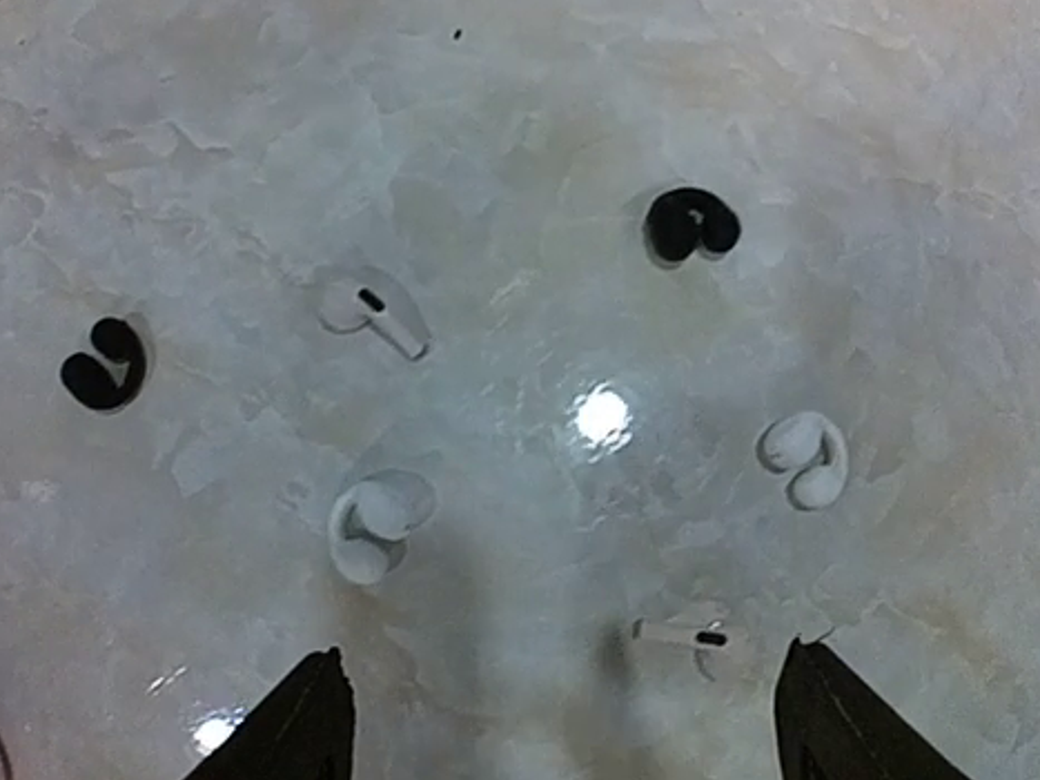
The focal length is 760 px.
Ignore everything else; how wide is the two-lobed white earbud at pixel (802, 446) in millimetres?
18 mm
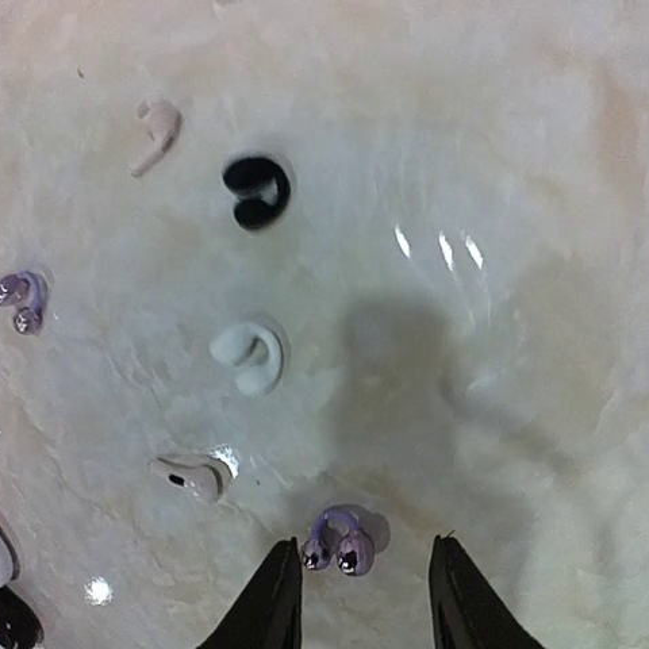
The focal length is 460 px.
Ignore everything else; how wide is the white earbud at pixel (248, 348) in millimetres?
26 mm
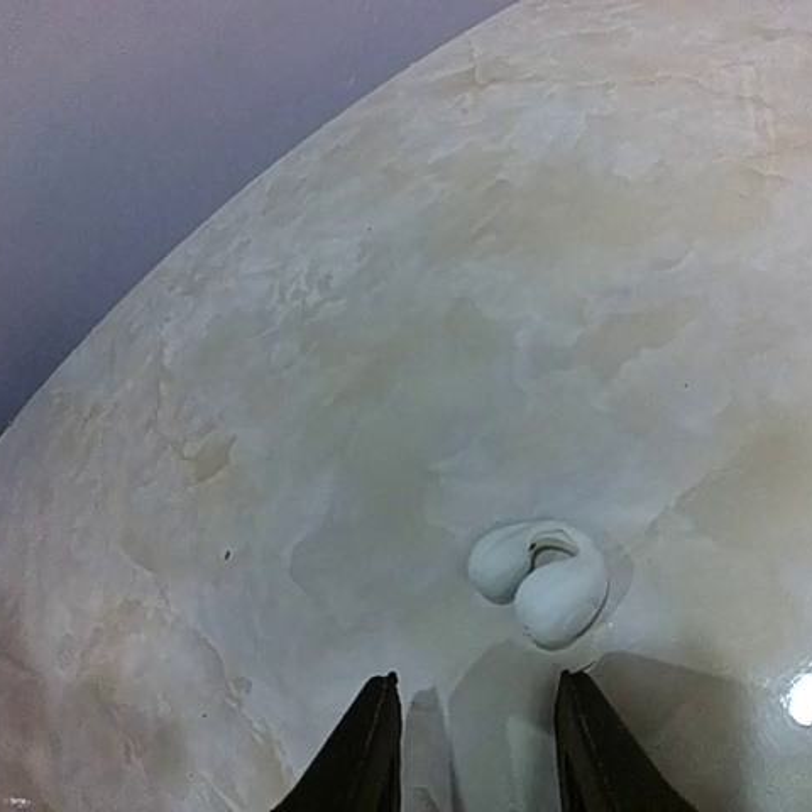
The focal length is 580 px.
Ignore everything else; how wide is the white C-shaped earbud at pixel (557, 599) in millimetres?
20 mm
